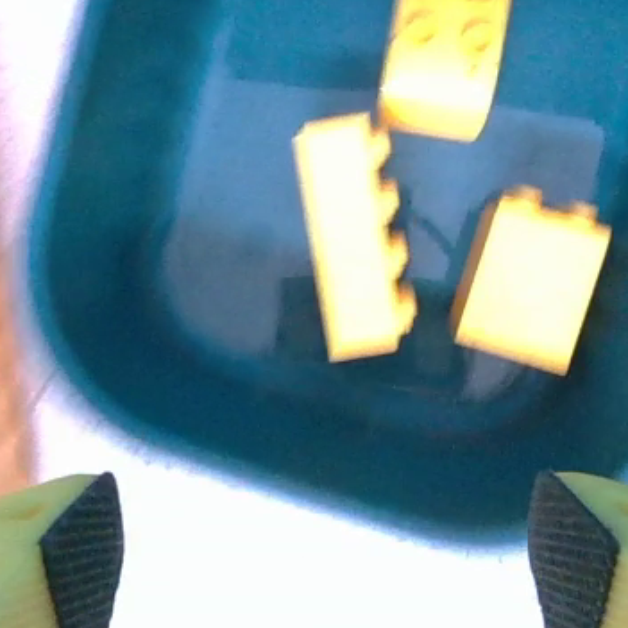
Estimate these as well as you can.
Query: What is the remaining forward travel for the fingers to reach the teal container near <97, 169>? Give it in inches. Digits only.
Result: 4.4
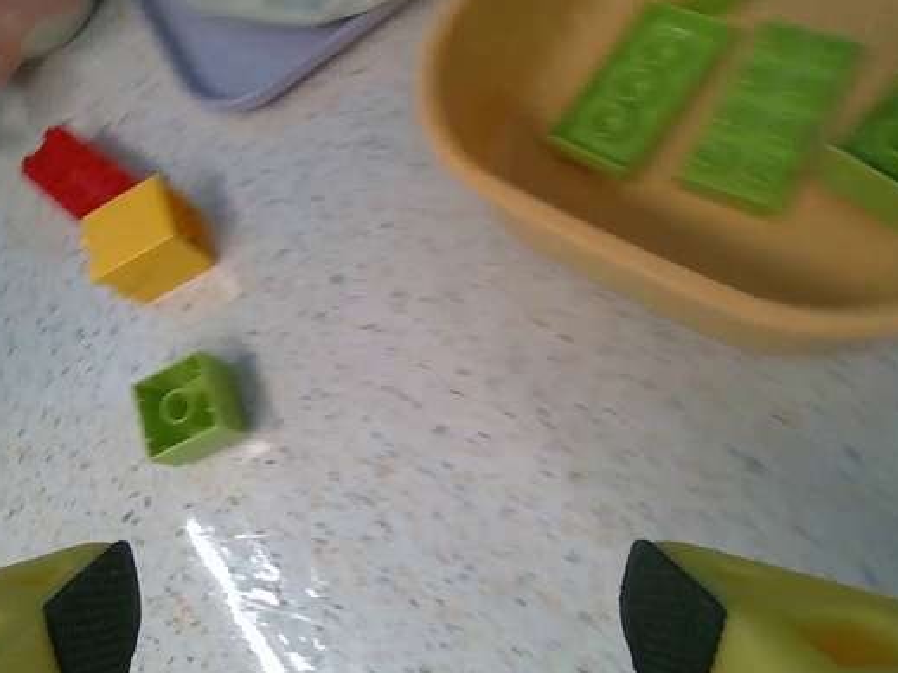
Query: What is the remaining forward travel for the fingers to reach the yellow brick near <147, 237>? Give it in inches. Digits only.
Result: 7.2
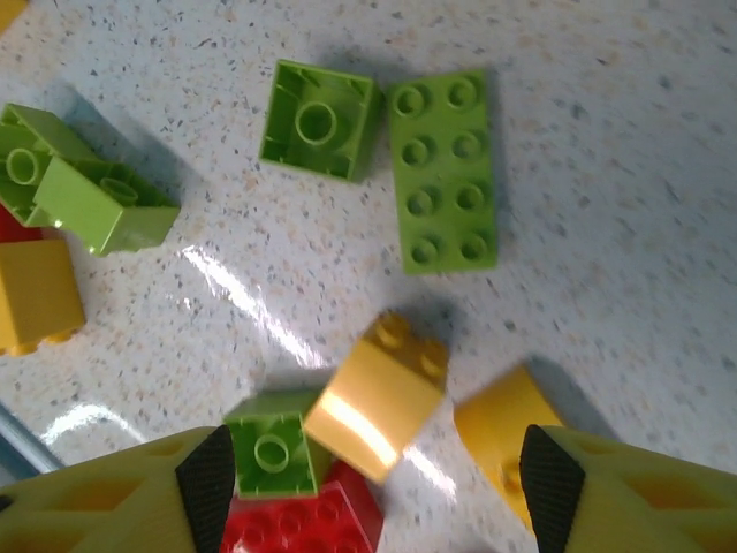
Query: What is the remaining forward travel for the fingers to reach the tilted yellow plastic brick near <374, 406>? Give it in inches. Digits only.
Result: 1.6
